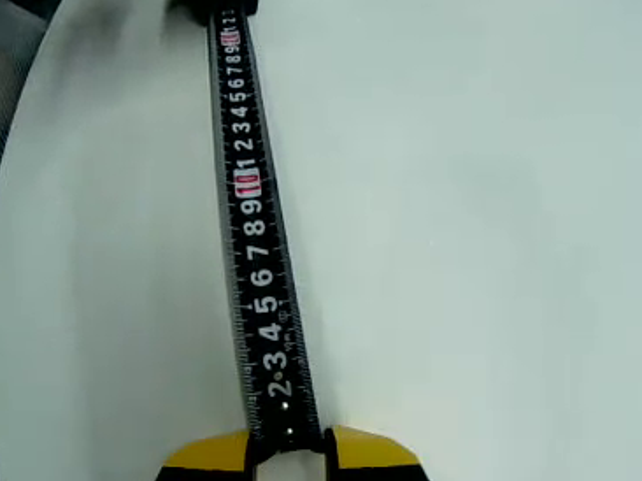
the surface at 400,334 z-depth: 14 cm
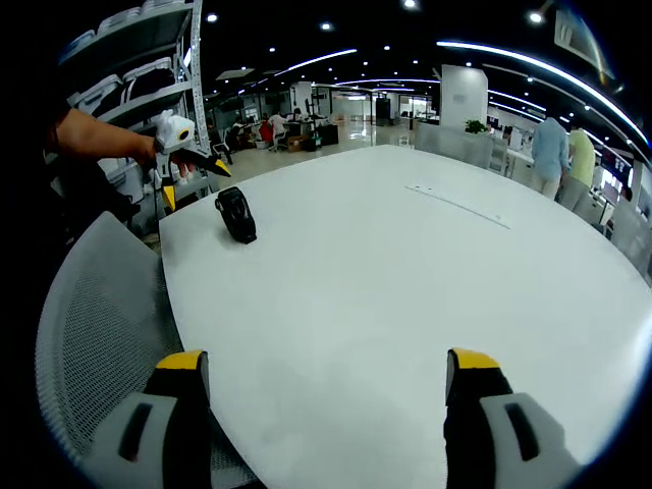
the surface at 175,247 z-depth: 38 cm
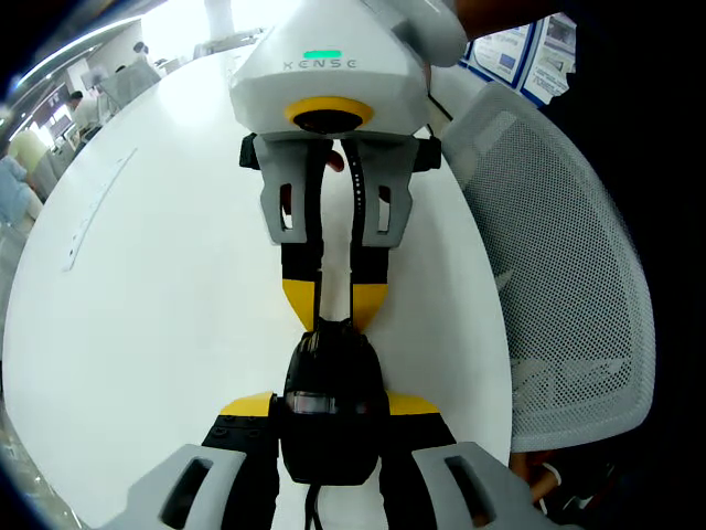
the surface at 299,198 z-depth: 13 cm
